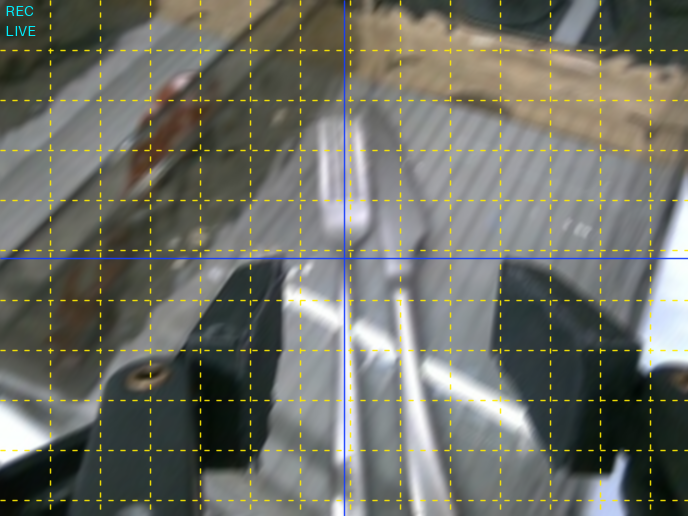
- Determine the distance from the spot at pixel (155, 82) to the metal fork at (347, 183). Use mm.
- 165 millimetres.
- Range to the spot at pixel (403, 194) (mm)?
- 235 millimetres.
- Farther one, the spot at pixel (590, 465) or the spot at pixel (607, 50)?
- The spot at pixel (607, 50).
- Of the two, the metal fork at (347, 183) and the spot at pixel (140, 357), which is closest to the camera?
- The spot at pixel (140, 357).
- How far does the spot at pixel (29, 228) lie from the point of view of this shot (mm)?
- 258 millimetres.
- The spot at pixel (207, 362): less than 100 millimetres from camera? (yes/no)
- Yes.
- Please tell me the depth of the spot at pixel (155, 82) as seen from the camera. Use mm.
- 312 millimetres.
